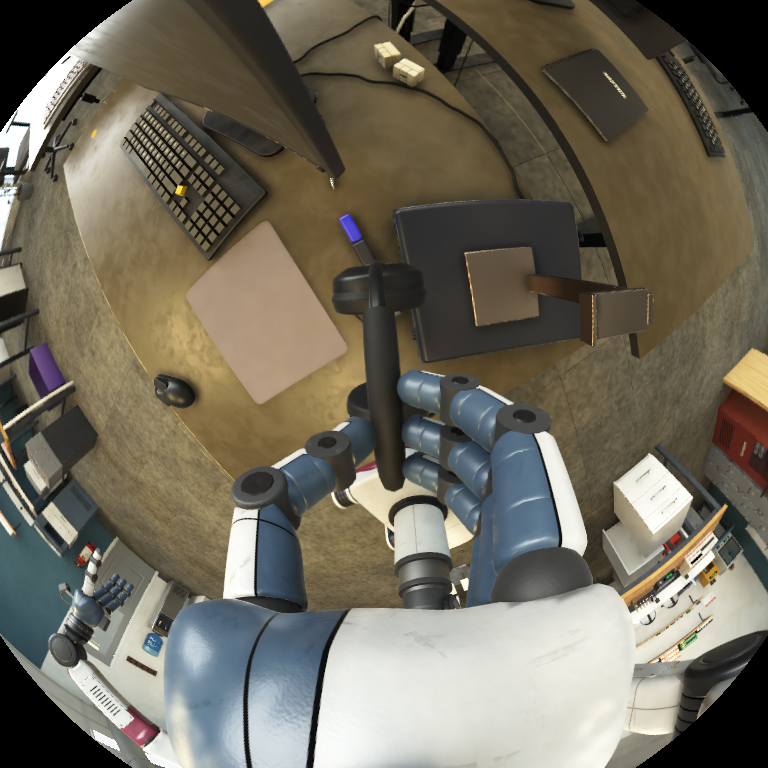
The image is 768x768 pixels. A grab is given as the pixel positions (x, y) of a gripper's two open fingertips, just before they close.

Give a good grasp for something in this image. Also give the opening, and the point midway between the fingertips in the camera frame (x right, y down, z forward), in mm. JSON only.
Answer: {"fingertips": [[181, 371], [184, 410]], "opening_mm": 90, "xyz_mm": [-404, 15, 454]}

